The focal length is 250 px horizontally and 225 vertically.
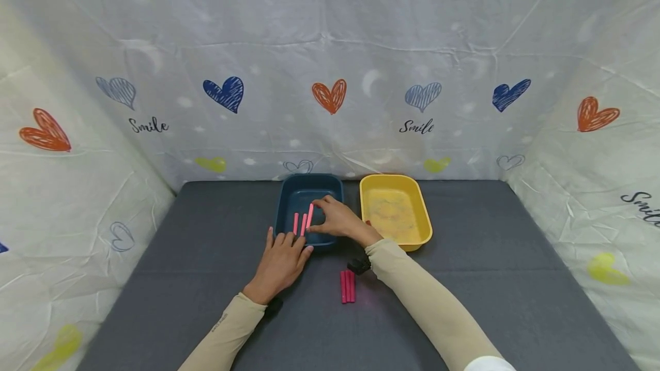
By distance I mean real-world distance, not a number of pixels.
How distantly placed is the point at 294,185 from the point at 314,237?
18.8 cm

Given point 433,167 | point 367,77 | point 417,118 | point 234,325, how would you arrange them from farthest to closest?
point 433,167 → point 417,118 → point 367,77 → point 234,325

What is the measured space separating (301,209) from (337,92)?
33.9cm

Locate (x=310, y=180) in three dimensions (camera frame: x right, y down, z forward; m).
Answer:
(-0.056, -0.017, 0.764)

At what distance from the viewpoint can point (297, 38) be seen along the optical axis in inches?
17.40

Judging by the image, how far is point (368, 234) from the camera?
0.50 m

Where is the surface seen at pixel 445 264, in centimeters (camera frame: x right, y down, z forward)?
(27.7, 20.9, 59.1)

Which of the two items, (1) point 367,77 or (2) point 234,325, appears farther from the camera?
(1) point 367,77

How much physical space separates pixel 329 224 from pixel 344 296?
17.0 centimetres

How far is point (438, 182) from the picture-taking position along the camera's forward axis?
785 mm

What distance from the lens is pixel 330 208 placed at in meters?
0.55

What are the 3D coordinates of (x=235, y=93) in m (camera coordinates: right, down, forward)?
(-0.185, -0.202, 0.518)

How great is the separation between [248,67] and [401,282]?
0.52 m

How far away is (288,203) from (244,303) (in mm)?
314

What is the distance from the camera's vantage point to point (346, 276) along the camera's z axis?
0.56 m

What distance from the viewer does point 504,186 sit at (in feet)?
2.50

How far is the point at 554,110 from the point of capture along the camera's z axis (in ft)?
1.87

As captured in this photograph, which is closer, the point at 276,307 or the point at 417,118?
the point at 276,307

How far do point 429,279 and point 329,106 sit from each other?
16.62 inches

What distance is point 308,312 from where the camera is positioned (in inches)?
20.54

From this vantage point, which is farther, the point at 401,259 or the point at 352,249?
the point at 352,249

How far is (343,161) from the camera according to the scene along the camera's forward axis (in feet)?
2.22

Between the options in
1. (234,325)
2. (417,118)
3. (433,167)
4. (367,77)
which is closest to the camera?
(234,325)
